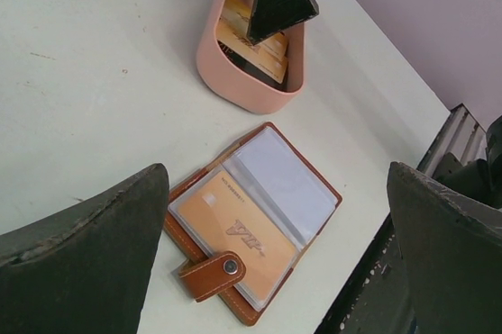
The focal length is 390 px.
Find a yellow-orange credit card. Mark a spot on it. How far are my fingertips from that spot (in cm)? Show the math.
Where the fingertips would meet: pixel (277, 172), depth ≈ 14.9 cm
Yellow-orange credit card: pixel (219, 212), depth ≈ 27.8 cm
Ahead = object depth - fingertip depth = 27.8 - 14.9 = 12.9 cm
Right of the fingertips ≈ -4.3 cm
Down from the fingertips ≈ 4.4 cm
Total distance = sqrt(ahead^2 + right^2 + down^2) = sqrt(12.9^2 + (-4.3)^2 + 4.4^2) = 14.3 cm
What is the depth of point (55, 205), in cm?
22.5
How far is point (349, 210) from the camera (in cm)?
38.2
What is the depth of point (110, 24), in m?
0.33
